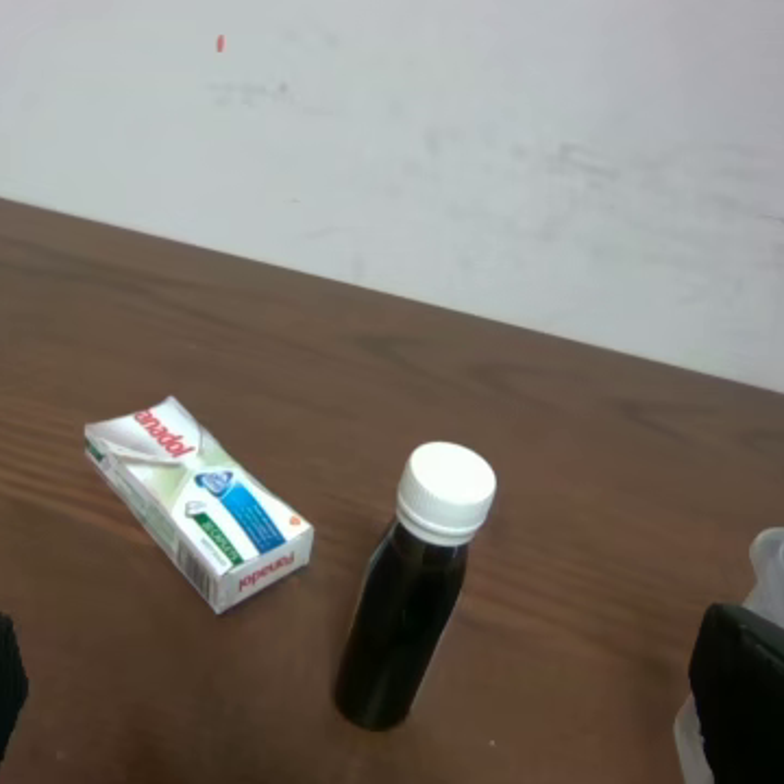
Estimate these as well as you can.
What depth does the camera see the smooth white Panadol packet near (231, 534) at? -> Roughly 29.5 centimetres.
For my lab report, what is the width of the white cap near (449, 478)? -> Roughly 2.9 centimetres.
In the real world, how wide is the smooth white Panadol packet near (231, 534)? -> Roughly 4.8 centimetres.
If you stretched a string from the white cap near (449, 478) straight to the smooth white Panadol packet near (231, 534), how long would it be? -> Roughly 11.2 centimetres.
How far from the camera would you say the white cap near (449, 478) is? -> Roughly 22.2 centimetres.
